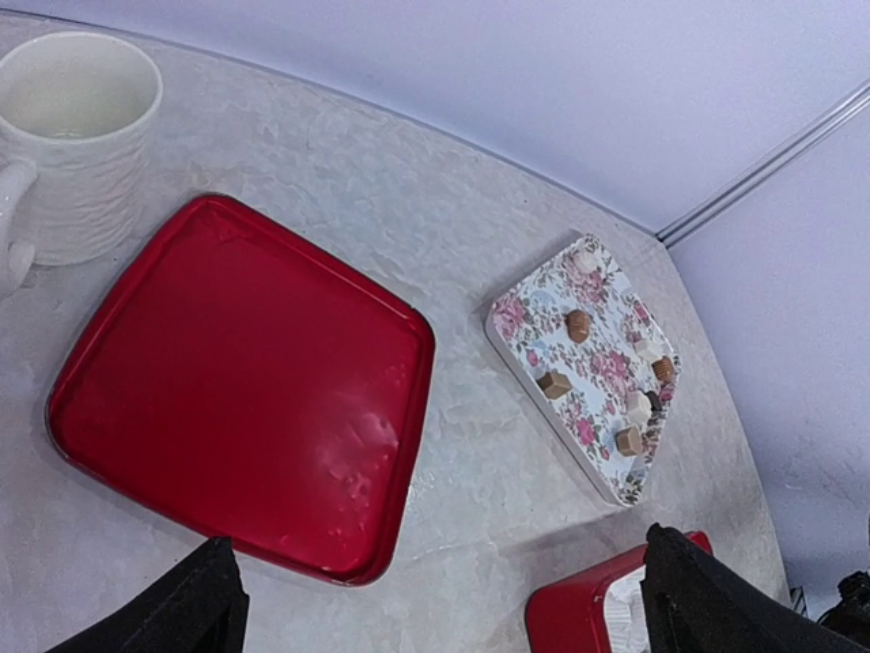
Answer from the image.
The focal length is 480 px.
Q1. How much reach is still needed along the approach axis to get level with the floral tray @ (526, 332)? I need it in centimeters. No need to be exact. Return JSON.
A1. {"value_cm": 30}

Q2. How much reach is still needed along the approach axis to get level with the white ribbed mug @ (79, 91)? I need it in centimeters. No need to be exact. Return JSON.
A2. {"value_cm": 16}

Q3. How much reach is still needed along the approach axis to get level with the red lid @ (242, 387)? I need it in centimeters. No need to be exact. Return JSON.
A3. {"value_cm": 14}

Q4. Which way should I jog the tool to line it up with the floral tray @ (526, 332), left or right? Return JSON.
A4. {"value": "right"}

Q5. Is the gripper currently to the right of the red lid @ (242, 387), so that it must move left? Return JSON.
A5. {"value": true}

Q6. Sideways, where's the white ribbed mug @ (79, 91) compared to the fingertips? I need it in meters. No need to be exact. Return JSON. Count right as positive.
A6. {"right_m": -0.19}

